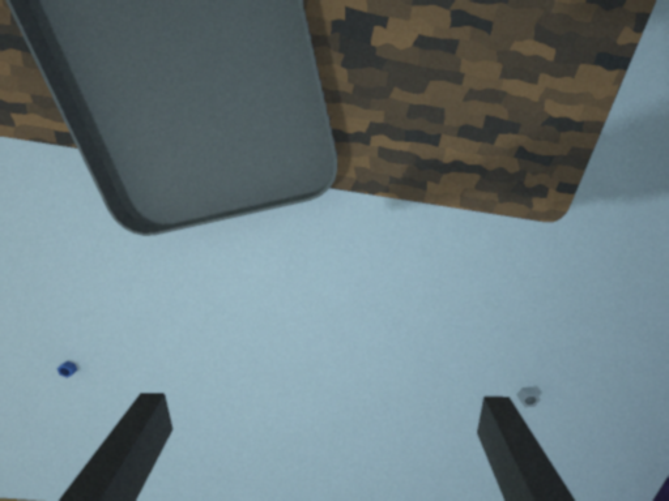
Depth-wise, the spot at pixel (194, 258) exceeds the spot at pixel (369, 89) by 5 cm.
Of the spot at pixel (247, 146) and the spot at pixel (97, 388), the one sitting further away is the spot at pixel (97, 388).
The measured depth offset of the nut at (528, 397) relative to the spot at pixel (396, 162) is 8 cm.
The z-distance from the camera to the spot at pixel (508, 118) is 25 cm.
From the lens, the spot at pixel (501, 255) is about 29 cm away.
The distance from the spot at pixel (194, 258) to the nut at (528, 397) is 33 cm.
